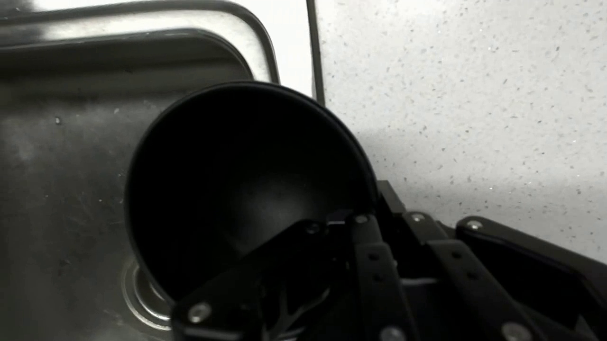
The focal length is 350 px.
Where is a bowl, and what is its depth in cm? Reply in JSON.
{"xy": [236, 157], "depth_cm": 20.1}
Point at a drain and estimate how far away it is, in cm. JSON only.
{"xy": [146, 299], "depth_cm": 46.7}
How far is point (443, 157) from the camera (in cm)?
26.4
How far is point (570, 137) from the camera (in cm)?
25.4
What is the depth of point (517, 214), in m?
0.267
